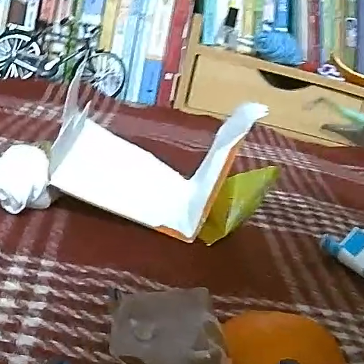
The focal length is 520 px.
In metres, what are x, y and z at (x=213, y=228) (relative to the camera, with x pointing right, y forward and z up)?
(0.018, 0.297, -0.027)

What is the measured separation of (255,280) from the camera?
0.863 ft

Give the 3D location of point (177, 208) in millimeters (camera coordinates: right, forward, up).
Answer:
(-3, 300, -15)

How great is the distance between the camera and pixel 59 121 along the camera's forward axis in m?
0.459

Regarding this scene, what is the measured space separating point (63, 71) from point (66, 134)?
407mm

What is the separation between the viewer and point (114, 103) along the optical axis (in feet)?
1.918

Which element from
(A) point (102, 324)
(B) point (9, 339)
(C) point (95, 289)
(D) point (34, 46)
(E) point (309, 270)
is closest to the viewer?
(B) point (9, 339)

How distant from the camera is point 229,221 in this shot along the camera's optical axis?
30.0 cm

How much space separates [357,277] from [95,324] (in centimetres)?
17.0

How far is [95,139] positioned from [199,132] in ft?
0.821

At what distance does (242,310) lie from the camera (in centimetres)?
23.5

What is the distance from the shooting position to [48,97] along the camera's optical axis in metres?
0.535

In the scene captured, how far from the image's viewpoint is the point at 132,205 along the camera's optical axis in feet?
0.940

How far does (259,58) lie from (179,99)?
0.118m

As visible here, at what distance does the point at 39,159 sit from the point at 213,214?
0.106m

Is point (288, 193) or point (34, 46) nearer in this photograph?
point (288, 193)

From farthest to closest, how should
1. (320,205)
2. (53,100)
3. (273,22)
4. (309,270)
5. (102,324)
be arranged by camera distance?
(273,22)
(53,100)
(320,205)
(309,270)
(102,324)

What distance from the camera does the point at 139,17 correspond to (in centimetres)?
64.8

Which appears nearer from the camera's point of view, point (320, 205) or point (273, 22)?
point (320, 205)

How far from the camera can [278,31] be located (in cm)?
66.3

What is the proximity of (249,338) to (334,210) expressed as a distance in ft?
0.777

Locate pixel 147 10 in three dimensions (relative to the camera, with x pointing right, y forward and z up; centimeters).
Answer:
(-4.4, 64.5, 22.2)

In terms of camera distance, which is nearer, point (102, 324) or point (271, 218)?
point (102, 324)
